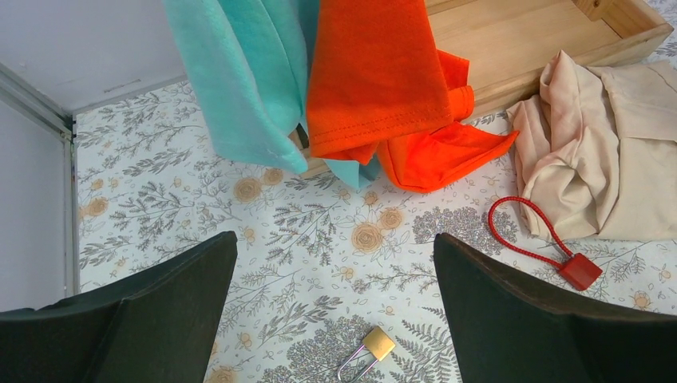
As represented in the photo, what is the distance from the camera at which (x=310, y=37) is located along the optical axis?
0.20 metres

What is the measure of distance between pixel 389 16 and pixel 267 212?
1.142ft

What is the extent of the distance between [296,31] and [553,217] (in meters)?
0.38

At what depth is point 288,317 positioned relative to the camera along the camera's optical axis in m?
0.41

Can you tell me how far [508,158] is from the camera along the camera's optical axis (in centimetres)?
47.8

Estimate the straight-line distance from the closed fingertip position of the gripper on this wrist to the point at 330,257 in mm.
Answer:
296

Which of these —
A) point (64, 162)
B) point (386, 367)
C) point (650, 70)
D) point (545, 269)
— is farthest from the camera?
point (64, 162)

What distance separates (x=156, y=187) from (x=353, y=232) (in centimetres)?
29.6

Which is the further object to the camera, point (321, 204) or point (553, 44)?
point (553, 44)

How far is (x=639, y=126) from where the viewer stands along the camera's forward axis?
0.40 metres

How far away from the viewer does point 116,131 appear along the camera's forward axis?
54.7 centimetres

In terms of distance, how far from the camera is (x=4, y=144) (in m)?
0.47

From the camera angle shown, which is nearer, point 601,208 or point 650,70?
point 601,208

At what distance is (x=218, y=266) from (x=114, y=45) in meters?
0.55

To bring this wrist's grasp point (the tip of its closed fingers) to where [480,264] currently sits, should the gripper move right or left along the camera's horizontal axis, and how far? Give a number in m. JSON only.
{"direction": "right", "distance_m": 0.045}

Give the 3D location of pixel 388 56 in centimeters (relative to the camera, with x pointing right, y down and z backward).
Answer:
(2.6, -7.4, -18.2)

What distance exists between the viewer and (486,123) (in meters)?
0.50

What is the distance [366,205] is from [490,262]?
1.176ft

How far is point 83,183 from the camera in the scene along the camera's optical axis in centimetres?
51.2

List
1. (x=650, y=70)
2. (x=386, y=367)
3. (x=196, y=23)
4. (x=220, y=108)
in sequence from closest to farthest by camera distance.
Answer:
(x=196, y=23)
(x=220, y=108)
(x=386, y=367)
(x=650, y=70)

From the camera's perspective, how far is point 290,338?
1.322ft

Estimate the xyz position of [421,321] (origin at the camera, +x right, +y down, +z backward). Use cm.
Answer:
(9.5, 14.8, -40.0)

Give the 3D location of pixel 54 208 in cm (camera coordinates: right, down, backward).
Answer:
(-42.0, 2.0, -49.9)

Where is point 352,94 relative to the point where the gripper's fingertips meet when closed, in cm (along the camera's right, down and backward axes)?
(1.0, -8.1, -6.3)

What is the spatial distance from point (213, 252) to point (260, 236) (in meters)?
0.34

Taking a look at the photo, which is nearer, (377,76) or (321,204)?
(377,76)

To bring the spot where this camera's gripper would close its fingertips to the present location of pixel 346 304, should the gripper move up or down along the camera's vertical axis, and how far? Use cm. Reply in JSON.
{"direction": "down", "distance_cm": 11.3}
